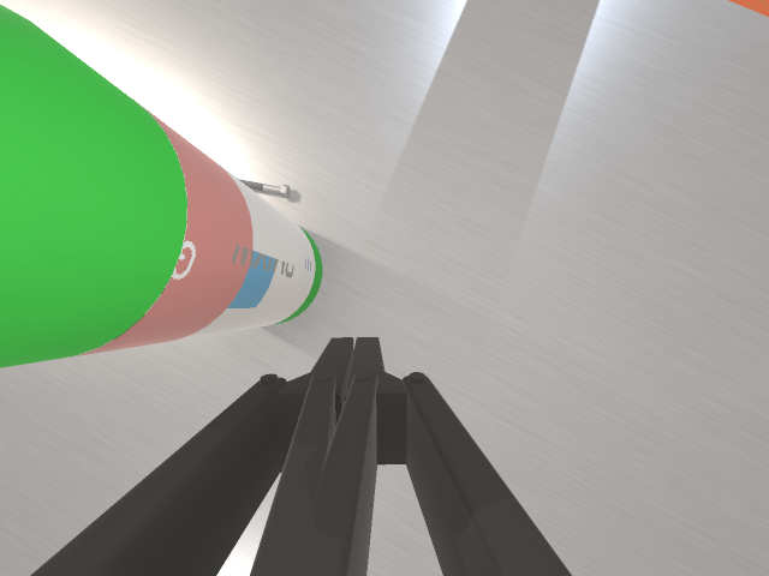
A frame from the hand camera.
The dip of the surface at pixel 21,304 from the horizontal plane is 66 degrees.
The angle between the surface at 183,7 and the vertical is 90 degrees.
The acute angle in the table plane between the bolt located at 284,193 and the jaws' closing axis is 12 degrees.
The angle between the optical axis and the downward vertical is 4 degrees.
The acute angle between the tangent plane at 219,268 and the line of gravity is 0 degrees.
